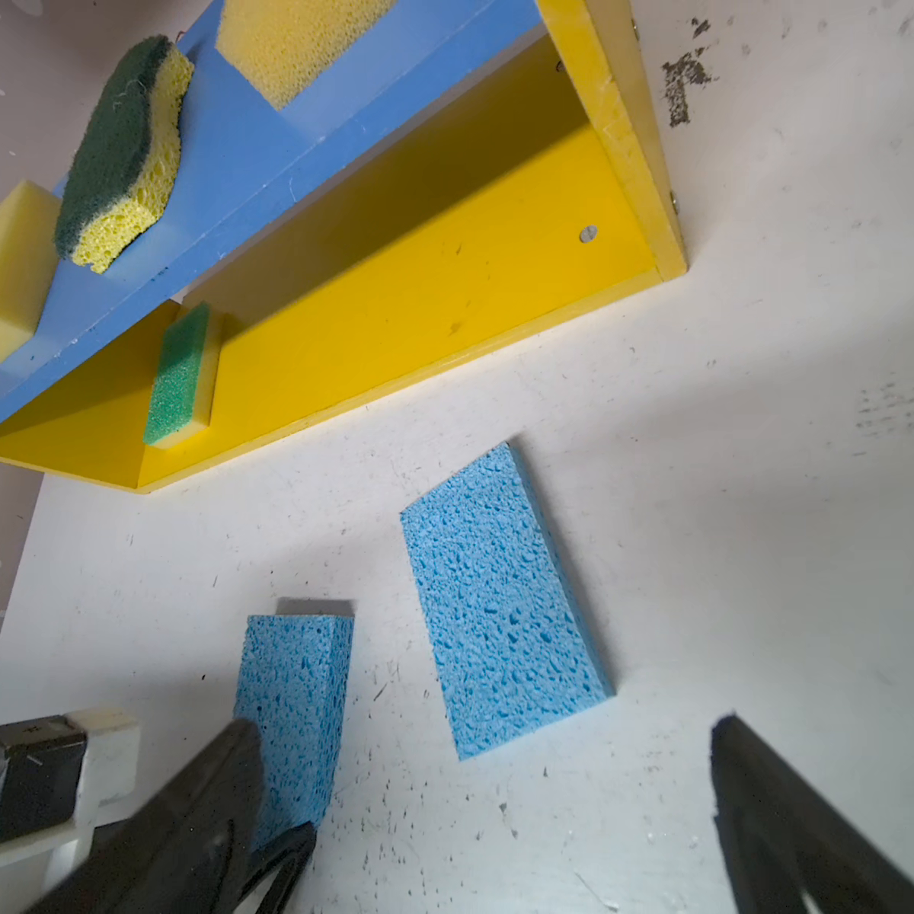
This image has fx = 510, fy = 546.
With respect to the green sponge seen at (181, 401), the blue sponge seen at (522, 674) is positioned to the right in the frame.
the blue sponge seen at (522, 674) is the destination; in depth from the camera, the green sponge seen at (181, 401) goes closer
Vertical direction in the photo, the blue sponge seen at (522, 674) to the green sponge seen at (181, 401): up.
